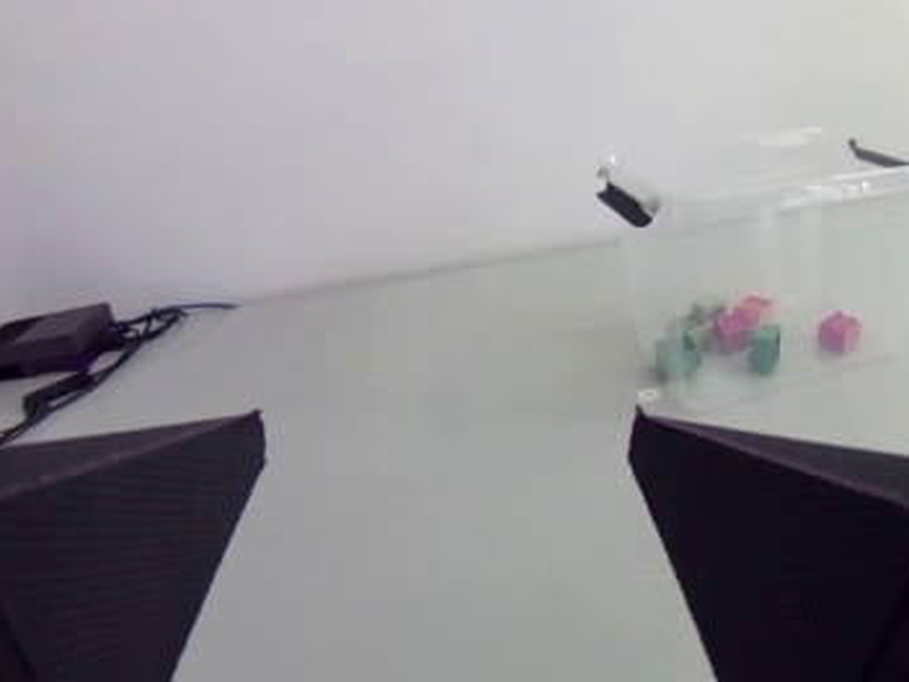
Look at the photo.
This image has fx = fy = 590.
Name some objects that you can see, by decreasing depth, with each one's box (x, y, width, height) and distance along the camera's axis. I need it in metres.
green cube: [656, 333, 46, 47]; 0.410 m
green cube: [746, 323, 36, 52]; 0.401 m
pink cube: [819, 310, 41, 44]; 0.398 m
pink cube: [713, 310, 44, 44]; 0.389 m

